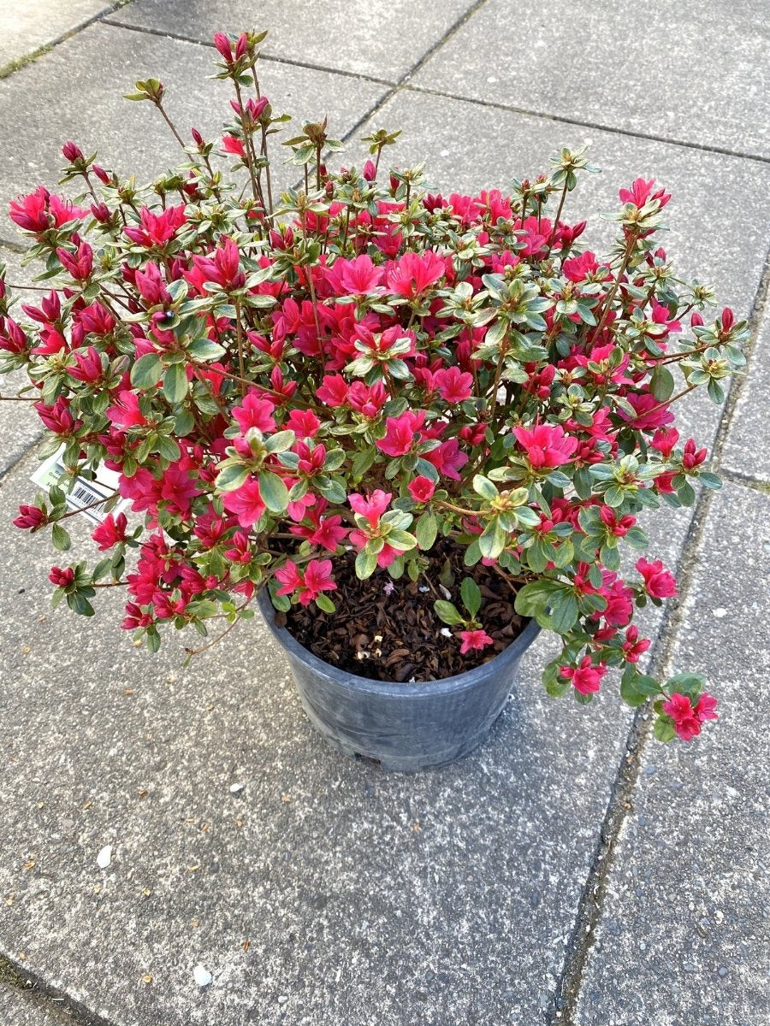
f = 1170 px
(1) Need the pot rim's length.
A. 43.7 cm
B. 12.1 cm
C. 6.4 cm
D. 23.0 cm
Solution: D.
(2) In this image, is the crimson pink flower located at (546, 445) narrower than 2 cm?
A. Yes
B. No
Solution: B.
(3) Which is nearer to the camera, would you say: the black plastic pot or the crimson pink flower located at (546, 445)?
A. the black plastic pot
B. the crimson pink flower
Solution: B.
